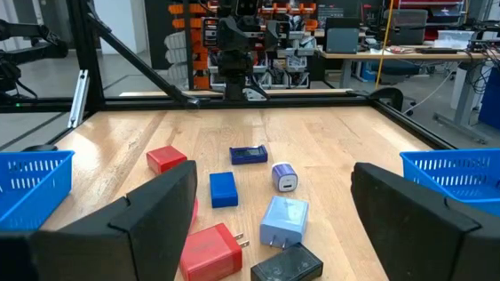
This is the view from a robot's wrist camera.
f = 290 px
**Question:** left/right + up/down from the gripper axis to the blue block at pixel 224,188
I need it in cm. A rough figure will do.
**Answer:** To line the gripper up with the blue block at pixel 224,188 in its own frame, it should move 4 cm to the left and 16 cm down.

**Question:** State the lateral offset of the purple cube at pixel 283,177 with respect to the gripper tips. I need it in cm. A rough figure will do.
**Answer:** Roughly 4 cm to the right for the purple cube at pixel 283,177.

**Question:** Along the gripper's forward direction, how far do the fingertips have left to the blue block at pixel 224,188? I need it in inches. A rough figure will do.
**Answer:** Roughly 9 in ahead of the tips.

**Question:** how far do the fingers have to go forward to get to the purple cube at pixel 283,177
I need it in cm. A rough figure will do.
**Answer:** The purple cube at pixel 283,177 is 25 cm ahead.

